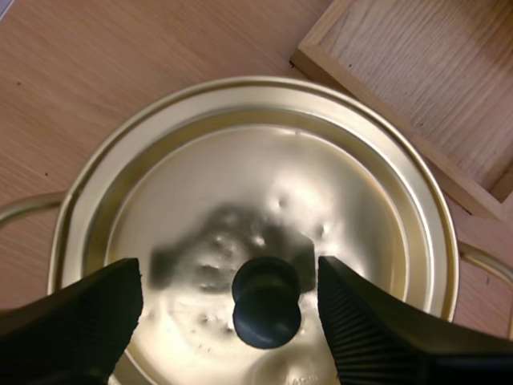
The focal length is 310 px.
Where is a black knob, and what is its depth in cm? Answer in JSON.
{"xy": [266, 301], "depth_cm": 10.3}
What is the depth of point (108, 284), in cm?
9.4
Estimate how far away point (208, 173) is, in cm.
12.7
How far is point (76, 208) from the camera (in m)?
0.121
